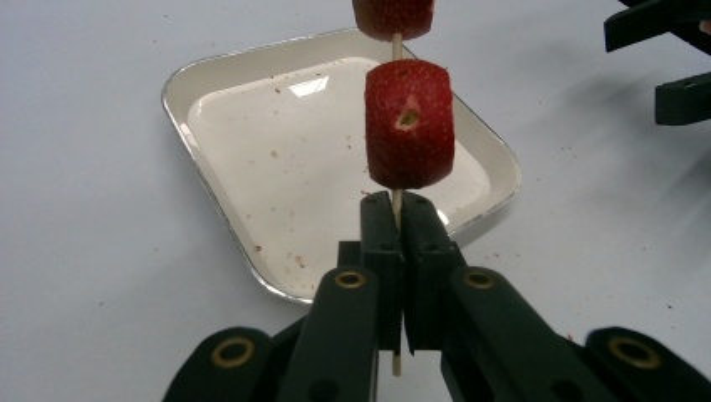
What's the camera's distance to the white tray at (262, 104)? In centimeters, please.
20.7 centimeters
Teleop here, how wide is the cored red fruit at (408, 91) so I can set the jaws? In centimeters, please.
1.9 centimeters
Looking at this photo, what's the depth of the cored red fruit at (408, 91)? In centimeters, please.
7.5 centimeters
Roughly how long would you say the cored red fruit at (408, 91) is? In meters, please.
0.028 meters
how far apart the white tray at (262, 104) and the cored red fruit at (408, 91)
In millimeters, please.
150 millimeters
